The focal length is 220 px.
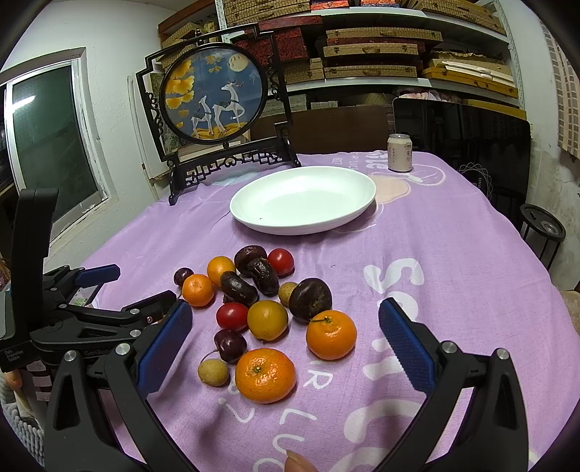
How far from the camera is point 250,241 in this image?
0.334m

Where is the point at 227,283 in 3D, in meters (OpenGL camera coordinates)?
(-0.060, -0.047, -0.215)

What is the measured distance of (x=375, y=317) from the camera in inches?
7.37

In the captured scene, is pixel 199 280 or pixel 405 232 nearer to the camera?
pixel 199 280

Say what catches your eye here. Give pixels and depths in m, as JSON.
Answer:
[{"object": "black stand", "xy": [214, 98], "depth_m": 0.508}, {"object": "drink can", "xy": [400, 153], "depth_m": 0.460}, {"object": "empty white plate", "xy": [303, 200], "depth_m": 0.415}]

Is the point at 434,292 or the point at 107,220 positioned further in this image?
the point at 107,220

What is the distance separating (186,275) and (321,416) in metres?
0.216

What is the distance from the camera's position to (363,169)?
0.534 meters

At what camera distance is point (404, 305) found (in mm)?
177

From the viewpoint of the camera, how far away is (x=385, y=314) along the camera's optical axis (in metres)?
0.103

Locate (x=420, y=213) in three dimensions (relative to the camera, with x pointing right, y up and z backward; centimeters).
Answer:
(21.2, 3.7, -31.0)

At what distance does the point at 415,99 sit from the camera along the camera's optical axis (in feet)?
2.703

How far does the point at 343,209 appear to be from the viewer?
1.174 ft

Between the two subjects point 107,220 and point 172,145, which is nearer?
point 107,220

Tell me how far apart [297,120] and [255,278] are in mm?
1200

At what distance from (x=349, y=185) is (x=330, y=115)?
0.905 metres

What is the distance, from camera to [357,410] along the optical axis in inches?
4.68

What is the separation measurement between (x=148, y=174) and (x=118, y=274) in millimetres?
1443
